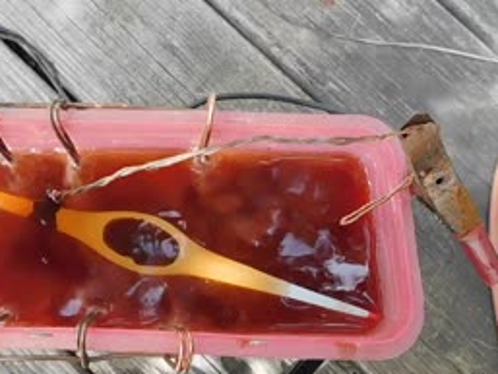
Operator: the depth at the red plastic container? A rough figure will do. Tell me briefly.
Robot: Measured from the camera, the red plastic container is 755 millimetres away.
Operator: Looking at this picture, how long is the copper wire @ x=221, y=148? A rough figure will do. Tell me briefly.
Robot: The length of the copper wire @ x=221, y=148 is about 173 millimetres.
